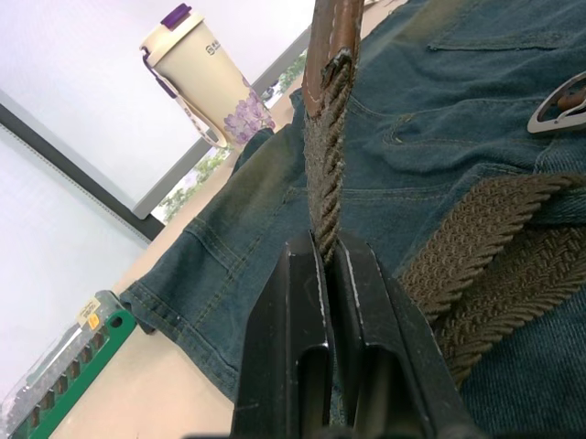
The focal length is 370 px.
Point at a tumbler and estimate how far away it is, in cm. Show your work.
Location: (197, 74)
Edges: (177, 101), (233, 62)
Size in pixels = sqrt((233 - 177)^2 + (101 - 62)^2) = 68 px
Physical size: about 7.7 cm
Depth = focal length * physical size / size in pixels = 370 * 7.7 / 68 = 41.9 cm
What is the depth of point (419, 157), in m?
0.228
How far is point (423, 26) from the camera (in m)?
0.382
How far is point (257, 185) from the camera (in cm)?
33.8
